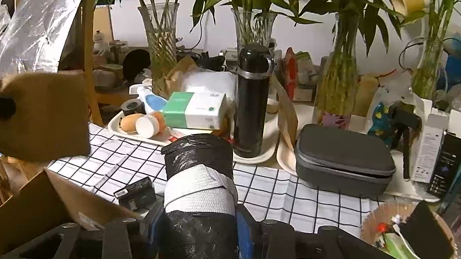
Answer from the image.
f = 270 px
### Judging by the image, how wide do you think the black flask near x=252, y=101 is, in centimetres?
The black flask near x=252, y=101: about 6.3 centimetres.

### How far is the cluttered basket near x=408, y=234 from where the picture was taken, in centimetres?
35.1 centimetres from the camera.

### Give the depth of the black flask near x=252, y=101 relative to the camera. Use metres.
Its depth is about 0.511 metres.

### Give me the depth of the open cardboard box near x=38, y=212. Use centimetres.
Somewhere near 32.2 centimetres.

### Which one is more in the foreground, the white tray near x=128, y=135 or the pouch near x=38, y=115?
The pouch is closer.

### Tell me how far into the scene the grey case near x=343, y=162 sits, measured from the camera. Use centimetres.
About 44.2 centimetres from the camera.

